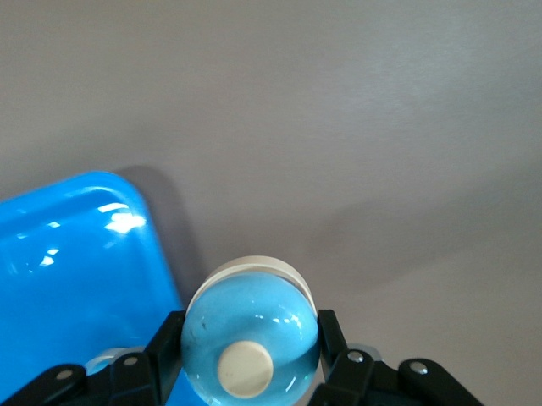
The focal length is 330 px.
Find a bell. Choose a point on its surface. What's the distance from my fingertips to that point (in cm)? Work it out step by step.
Where the fingertips would meet: at (251, 323), depth ≈ 16.4 cm
Bell: at (253, 322), depth ≈ 11.9 cm
Ahead = object depth - fingertip depth = 11.9 - 16.4 = -4.5 cm
Right of the fingertips ≈ 0.4 cm
Down from the fingertips ≈ -1.7 cm
Distance = √(ahead² + right² + down²) = √((-4.5)² + 0.4² + (-1.7)²) = 4.8 cm
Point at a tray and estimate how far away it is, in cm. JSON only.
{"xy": [76, 271], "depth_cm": 27.5}
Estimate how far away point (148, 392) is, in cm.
9.0
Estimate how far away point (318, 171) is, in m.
0.25
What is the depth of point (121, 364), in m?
0.11
